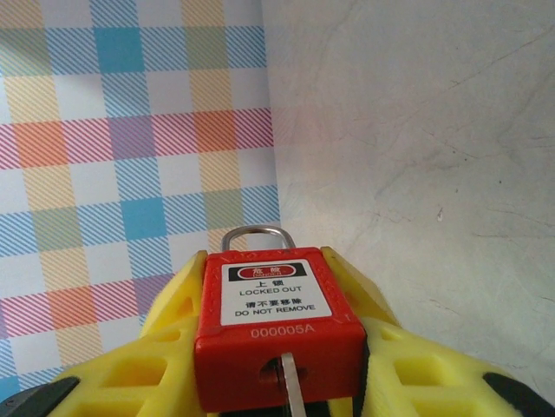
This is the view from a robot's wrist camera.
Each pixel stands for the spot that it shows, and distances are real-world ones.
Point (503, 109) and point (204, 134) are 0.631 m apart.
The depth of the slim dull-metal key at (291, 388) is 0.070 m.
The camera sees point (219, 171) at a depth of 0.763 m.
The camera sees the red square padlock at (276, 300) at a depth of 0.086 m.
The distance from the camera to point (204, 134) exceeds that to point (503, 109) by 0.555 m.
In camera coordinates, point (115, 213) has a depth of 0.724 m.
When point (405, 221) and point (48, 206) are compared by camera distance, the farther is point (48, 206).
